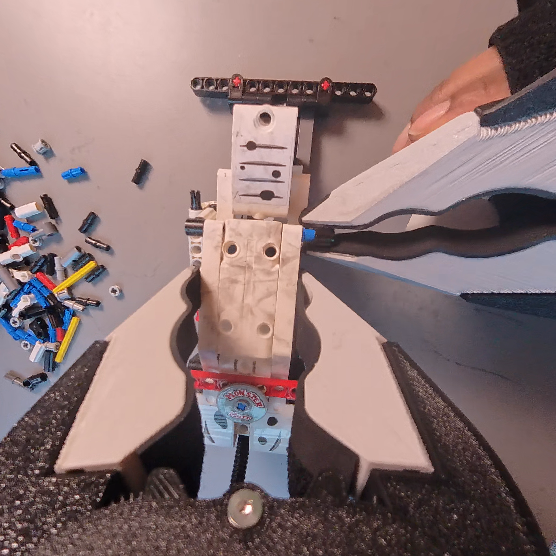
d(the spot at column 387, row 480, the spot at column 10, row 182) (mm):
275
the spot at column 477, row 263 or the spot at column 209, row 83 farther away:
spot at column 209, row 83
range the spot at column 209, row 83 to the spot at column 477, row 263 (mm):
171
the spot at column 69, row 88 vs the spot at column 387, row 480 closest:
spot at column 387, row 480
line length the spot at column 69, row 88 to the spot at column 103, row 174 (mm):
54
